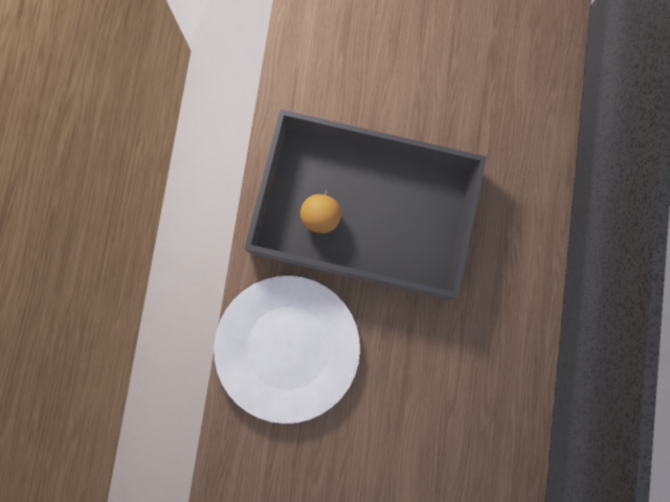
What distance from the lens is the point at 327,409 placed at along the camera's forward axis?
3.311 ft

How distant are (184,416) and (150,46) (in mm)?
1018

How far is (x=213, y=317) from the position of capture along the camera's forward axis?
1.69 metres

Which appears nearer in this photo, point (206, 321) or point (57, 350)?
point (57, 350)

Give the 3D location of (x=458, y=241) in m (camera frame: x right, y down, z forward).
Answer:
(0.227, -0.018, 1.053)

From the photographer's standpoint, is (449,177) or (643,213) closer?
(643,213)

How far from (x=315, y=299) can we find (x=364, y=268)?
0.11 metres

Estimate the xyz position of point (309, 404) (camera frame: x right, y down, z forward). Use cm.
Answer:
(-4.6, 27.4, 101.8)

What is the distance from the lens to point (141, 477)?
1.62 meters

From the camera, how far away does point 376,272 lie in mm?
1062

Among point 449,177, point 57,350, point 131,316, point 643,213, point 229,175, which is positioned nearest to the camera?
point 643,213

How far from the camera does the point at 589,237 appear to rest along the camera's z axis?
1103mm

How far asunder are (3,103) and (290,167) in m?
0.48

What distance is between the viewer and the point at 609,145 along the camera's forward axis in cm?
107.5

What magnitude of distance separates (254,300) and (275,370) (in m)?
0.13

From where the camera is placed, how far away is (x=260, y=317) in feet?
3.44

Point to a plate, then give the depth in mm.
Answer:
(287, 349), 1041 mm

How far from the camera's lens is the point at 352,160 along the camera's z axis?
1088 millimetres
